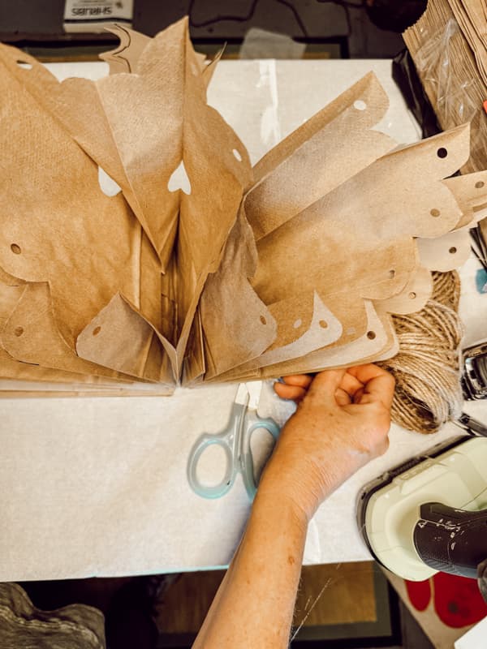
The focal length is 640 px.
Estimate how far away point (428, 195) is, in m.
0.541
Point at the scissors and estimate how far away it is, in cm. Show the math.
Location: (234, 444)
Opposite edges: (208, 497), (261, 384)
Span in pixels = sqrt((261 - 208)**2 + (497 - 384)**2) = 125 px
Real span ~ 13.9 cm
Distance from the camera = focal length * real span / span in pixels = 640 * 13.9 / 125 = 71.2 cm
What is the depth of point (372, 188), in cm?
55.3
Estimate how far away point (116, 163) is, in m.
0.537
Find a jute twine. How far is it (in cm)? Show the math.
Location: (429, 360)
Opposite edges: (418, 431), (442, 272)
Span in pixels = sqrt((442 - 418)**2 + (431 - 272)**2) = 161 px
Real span ~ 17.0 cm
Distance from the camera = focal length * real span / span in pixels = 640 * 17.0 / 161 = 67.6 cm
